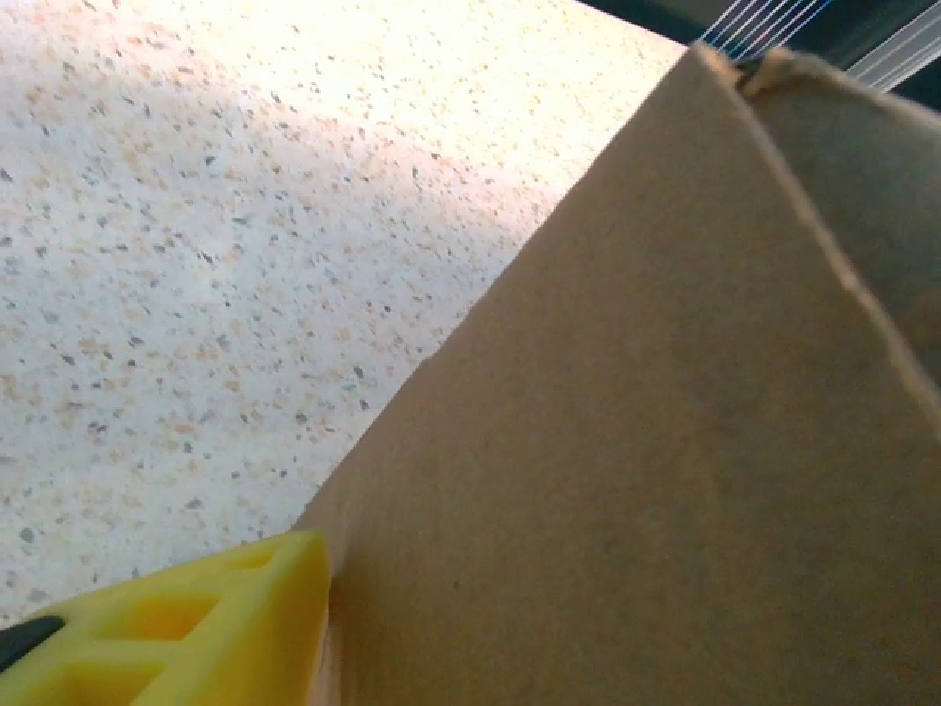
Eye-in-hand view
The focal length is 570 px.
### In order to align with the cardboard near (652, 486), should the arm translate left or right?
right

